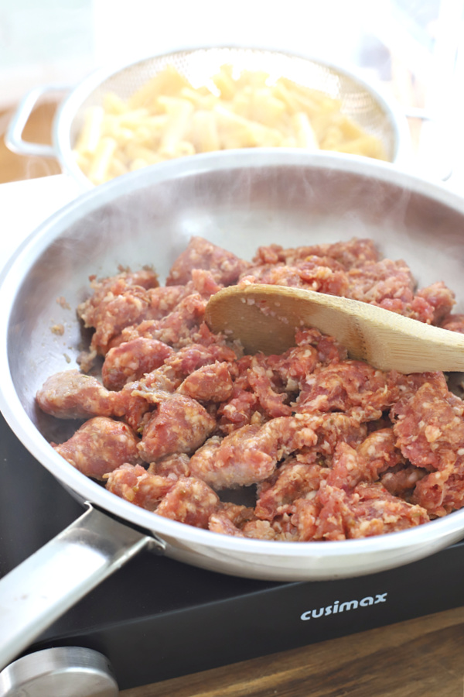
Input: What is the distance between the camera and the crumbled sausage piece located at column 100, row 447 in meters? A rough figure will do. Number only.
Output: 0.46
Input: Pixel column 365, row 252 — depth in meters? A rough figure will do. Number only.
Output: 0.54
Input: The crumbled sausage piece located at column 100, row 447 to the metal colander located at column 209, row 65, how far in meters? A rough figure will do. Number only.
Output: 0.40
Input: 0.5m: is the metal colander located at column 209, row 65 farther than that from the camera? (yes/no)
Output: Yes
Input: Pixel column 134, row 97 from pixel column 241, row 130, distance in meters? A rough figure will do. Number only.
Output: 0.10
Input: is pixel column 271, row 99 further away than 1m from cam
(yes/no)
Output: No
